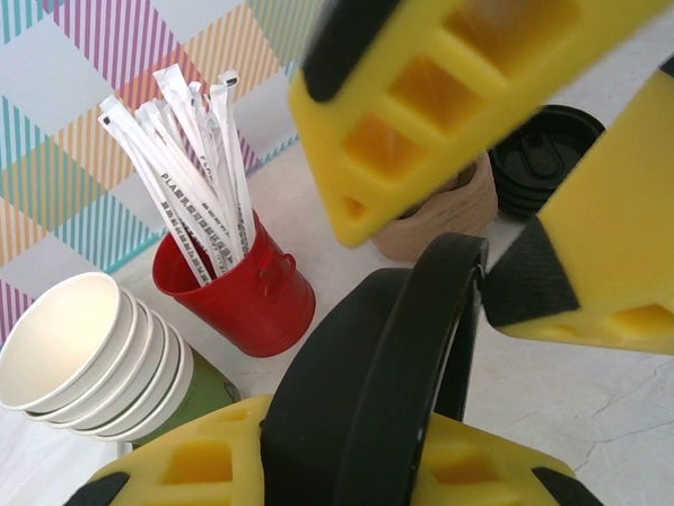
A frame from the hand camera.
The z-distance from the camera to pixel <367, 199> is 71 mm.
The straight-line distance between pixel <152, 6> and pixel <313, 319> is 360 mm.
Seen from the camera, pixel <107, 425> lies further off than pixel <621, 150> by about 175 mm.
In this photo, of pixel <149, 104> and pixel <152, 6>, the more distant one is pixel <152, 6>.
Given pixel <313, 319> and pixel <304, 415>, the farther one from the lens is pixel <313, 319>.
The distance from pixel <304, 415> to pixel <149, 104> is 318 mm.
